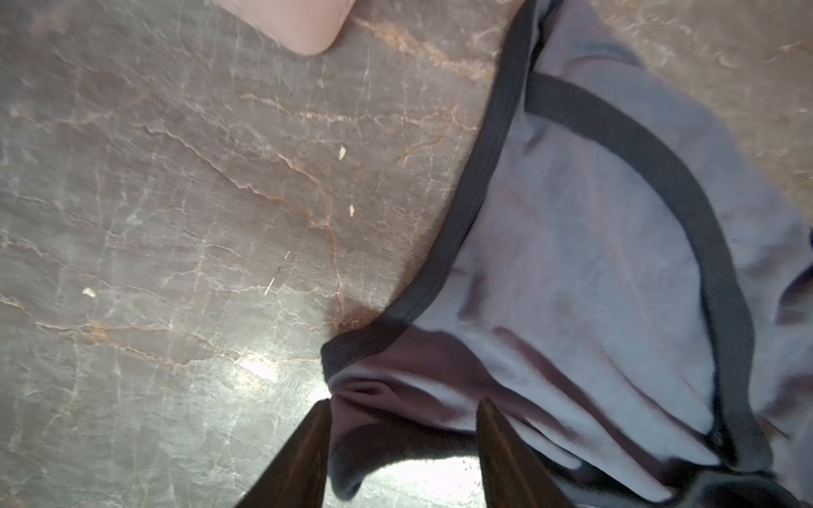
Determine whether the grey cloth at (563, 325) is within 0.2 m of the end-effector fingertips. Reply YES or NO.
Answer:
YES
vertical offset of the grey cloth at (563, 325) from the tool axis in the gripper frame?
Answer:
down: 0.021 m
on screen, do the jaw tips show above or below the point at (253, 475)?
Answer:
above
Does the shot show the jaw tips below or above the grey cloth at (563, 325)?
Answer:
below
